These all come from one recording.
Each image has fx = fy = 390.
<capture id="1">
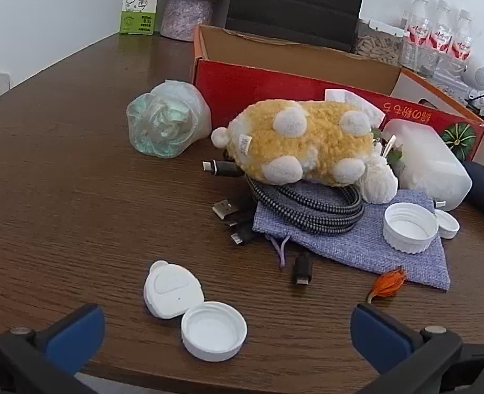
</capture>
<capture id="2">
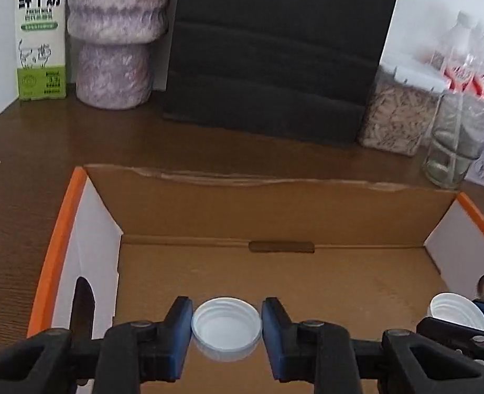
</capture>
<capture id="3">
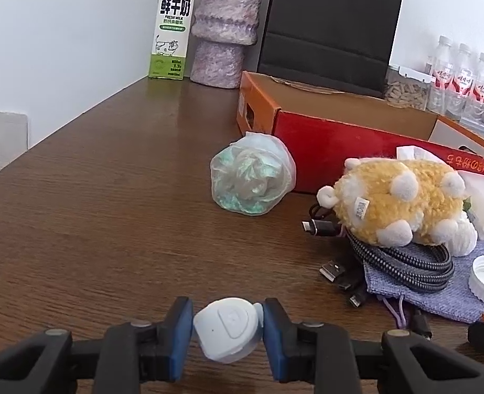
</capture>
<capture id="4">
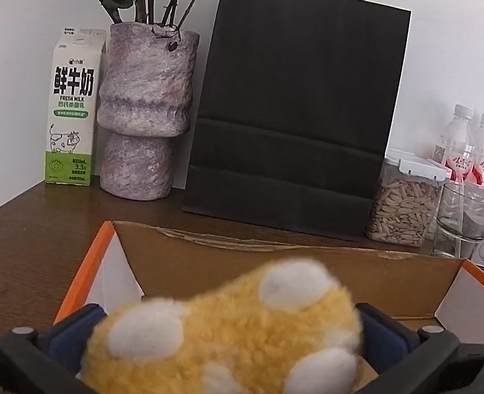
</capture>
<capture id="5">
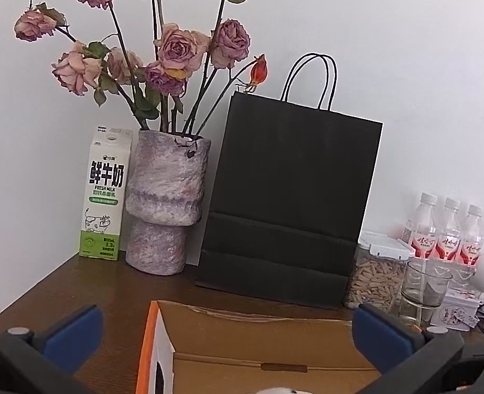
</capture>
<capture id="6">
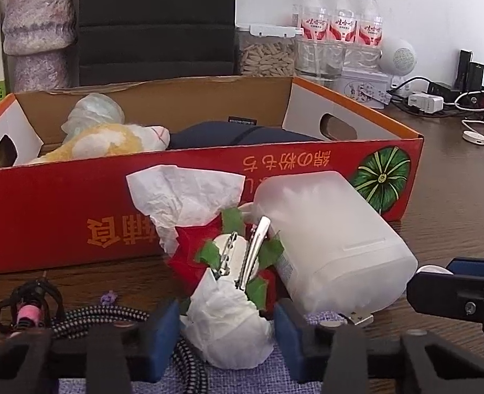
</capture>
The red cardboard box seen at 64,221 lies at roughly 20.7 centimetres from the camera.
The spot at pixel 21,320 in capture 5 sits 41.2 centimetres from the camera.
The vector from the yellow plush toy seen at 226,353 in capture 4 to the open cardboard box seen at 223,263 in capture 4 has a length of 20.5 centimetres.
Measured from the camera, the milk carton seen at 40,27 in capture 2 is 43.4 centimetres away.
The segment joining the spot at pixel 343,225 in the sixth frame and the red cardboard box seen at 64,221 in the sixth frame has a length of 15.4 centimetres.
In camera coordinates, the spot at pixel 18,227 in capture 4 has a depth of 39.2 centimetres.
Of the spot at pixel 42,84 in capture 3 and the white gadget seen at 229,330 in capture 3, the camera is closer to the white gadget seen at 229,330 in capture 3.
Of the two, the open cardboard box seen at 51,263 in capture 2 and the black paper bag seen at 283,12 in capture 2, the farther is the black paper bag.
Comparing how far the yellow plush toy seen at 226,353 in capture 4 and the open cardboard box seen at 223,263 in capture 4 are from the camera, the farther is the open cardboard box.
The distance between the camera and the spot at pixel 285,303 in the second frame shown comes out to 28.5 centimetres.
